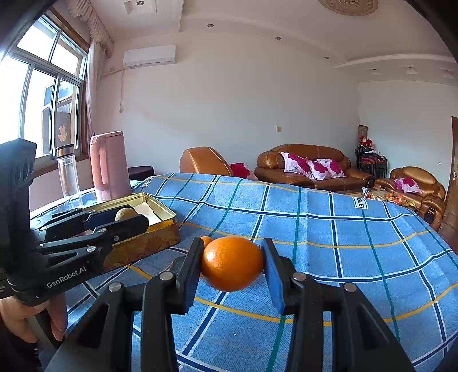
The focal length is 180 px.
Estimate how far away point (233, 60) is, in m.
2.17
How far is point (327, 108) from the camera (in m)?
2.87
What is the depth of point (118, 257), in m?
0.22
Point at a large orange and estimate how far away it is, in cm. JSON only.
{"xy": [232, 261], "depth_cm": 9.2}
